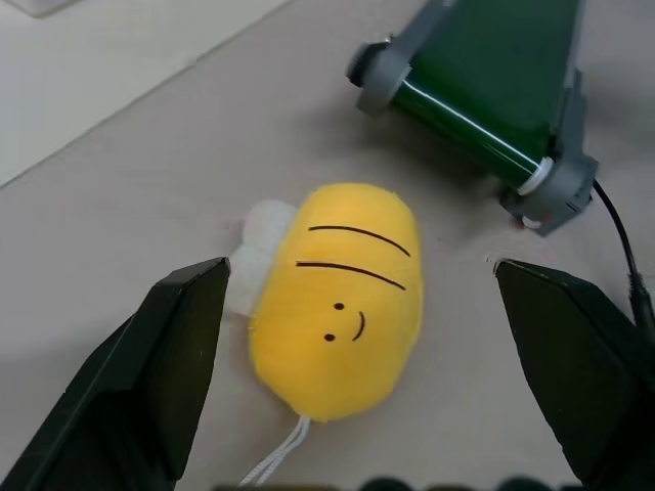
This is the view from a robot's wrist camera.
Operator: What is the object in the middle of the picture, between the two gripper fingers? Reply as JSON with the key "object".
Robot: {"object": "yellow plush bee"}
Operator: Looking at this photo, what's the depth of the spot at pixel x=159, y=338?
Robot: about 65mm
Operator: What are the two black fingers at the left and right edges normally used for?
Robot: Gripping and picking things up
Operator: Please tell me the depth of the toy at x=337, y=298 as seen from the camera.
Robot: about 145mm
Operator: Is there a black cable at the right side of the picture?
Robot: Yes, there is.
Operator: How much further from the lens than the spot at pixel x=390, y=77 is the spot at pixel x=255, y=48?
Robot: about 71mm
